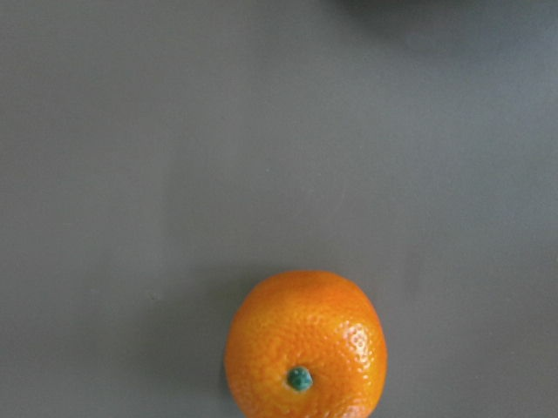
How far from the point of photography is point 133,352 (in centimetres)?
22.2

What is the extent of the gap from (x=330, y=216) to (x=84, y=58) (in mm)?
157

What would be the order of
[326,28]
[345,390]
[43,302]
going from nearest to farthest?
[345,390]
[326,28]
[43,302]

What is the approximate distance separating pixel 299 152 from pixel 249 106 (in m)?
0.035

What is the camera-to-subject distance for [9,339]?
22.9 cm

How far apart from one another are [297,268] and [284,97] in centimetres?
9.0

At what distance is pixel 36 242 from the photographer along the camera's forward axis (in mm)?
224

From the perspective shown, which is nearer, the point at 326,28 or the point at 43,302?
the point at 326,28

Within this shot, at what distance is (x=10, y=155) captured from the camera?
223mm

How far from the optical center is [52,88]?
219 millimetres

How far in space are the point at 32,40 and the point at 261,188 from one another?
0.490 feet

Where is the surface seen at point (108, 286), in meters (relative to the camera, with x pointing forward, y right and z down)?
(0.222, -0.094, 0.044)

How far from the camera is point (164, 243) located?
0.218 m

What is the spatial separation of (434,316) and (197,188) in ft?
0.460

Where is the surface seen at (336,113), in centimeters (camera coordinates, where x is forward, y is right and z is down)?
(20.6, 2.9, -4.8)

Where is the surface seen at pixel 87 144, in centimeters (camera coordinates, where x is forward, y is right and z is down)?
(21.9, -10.5, -3.5)

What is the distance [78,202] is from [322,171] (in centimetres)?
13.4

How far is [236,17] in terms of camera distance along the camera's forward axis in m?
0.208

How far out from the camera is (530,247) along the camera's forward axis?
0.201m

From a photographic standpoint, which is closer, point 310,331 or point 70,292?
point 310,331

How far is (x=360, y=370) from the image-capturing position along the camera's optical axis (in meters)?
0.159

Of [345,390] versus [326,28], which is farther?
[326,28]

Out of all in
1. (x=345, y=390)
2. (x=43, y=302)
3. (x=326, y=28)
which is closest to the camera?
(x=345, y=390)
